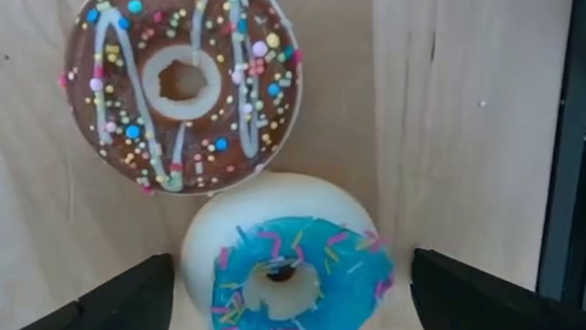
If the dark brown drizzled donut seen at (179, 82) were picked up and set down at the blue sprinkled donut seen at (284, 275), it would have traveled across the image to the right.
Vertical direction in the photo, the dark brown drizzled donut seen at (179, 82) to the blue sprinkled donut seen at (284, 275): down.
